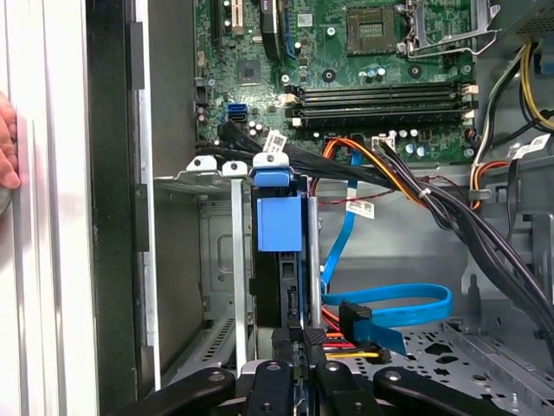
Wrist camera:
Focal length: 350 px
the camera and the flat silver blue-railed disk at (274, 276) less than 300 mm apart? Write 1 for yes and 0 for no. 1
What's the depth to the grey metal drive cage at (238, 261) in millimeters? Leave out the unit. 171
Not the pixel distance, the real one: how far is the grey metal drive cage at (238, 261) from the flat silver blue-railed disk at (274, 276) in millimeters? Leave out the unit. 20
